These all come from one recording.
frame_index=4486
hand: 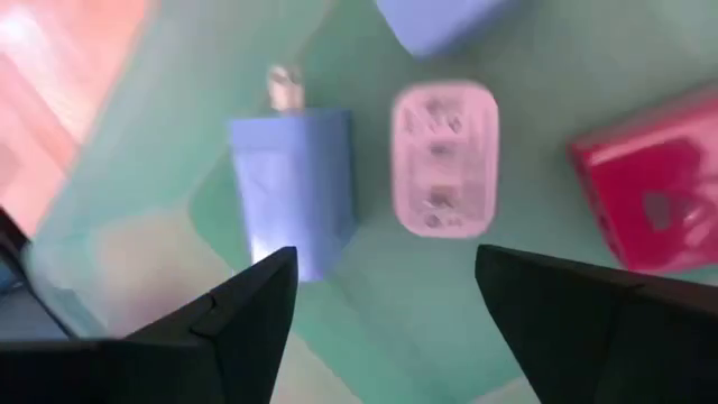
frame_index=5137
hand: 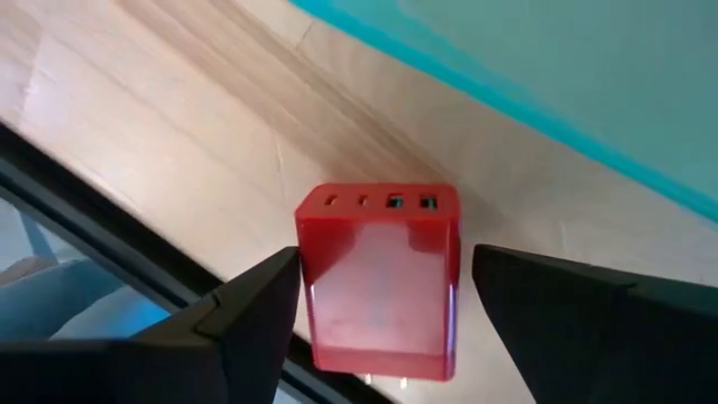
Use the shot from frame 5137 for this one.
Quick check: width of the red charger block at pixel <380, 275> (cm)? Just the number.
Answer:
4.3
